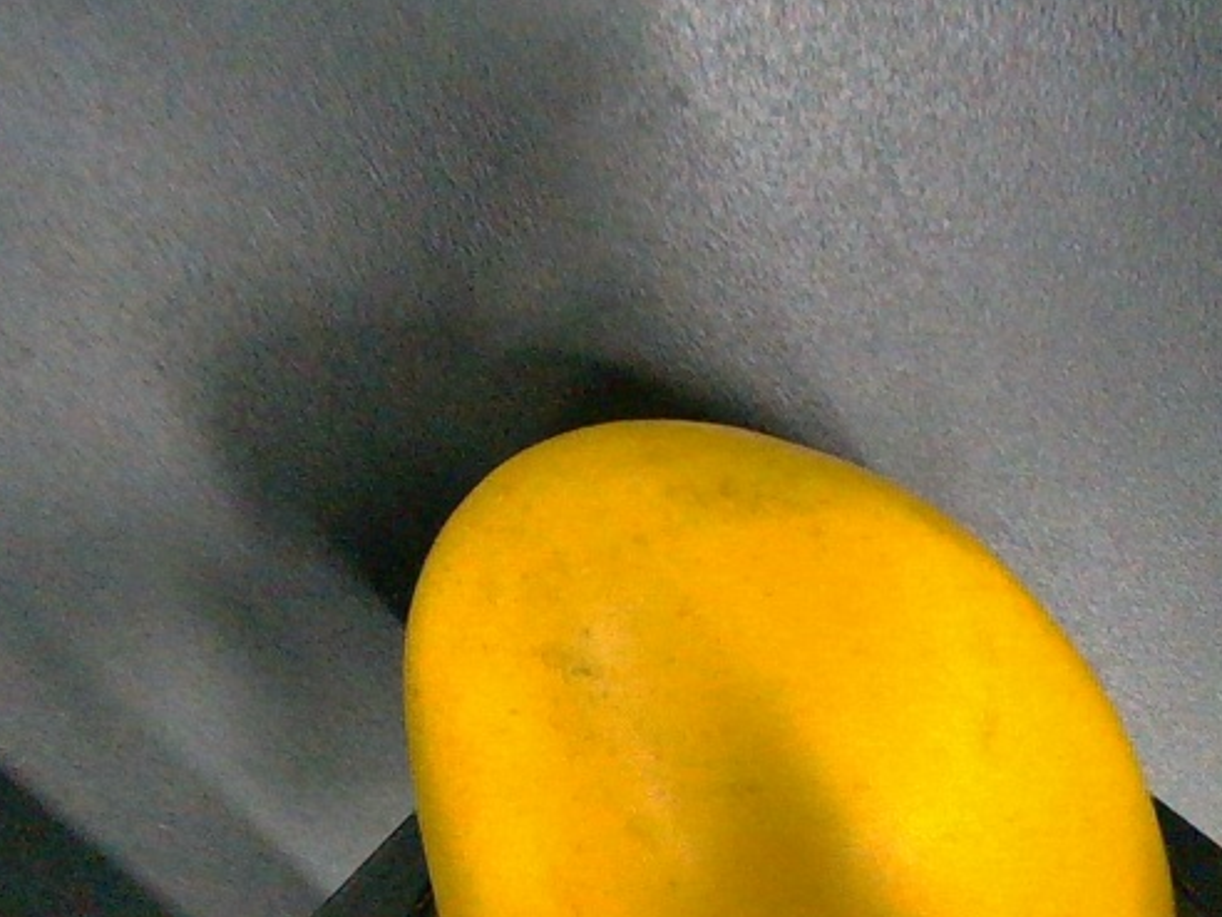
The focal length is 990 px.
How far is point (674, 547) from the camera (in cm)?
6.9
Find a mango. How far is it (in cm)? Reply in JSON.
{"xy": [793, 811], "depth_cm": 6.5}
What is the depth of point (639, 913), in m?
0.065
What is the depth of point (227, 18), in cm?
7.6
